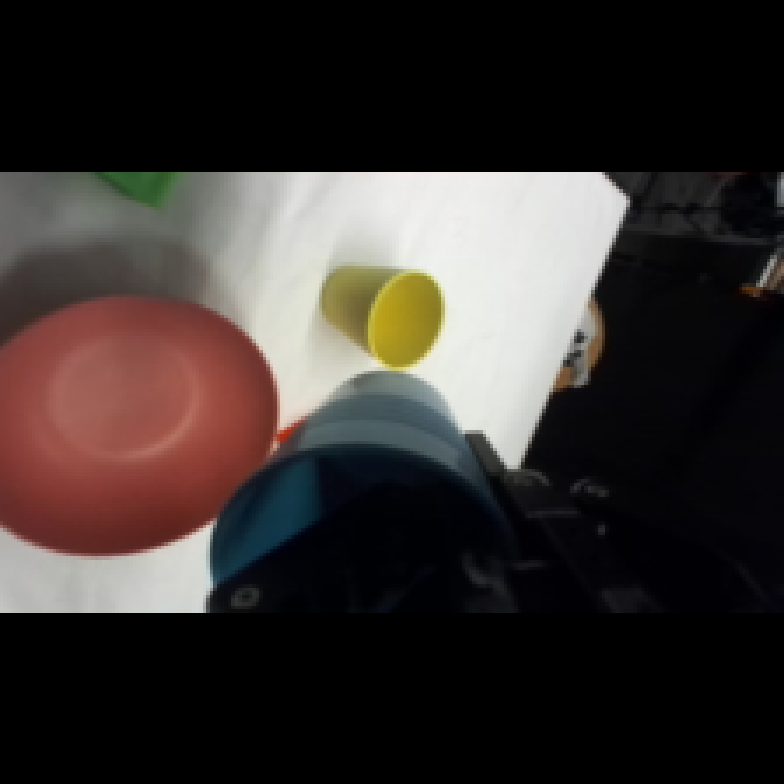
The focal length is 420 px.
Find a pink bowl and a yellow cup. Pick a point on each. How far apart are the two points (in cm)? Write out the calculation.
Pink bowl: pixel (127, 421), depth ≈ 30.3 cm
Yellow cup: pixel (397, 316), depth ≈ 38.8 cm
Offset across the image ≈ 21.4 cm
Depth offset = 38.8 − 30.3 = 8.5 cm
Straight-line distance = √(offset across the image² + depth offset²) = √(21.4² + 8.5²) = 23.0 cm
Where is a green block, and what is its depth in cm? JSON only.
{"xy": [152, 190], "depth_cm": 22.4}
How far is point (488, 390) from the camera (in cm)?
58.5
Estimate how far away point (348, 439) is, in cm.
9.8
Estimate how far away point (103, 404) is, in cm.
28.9
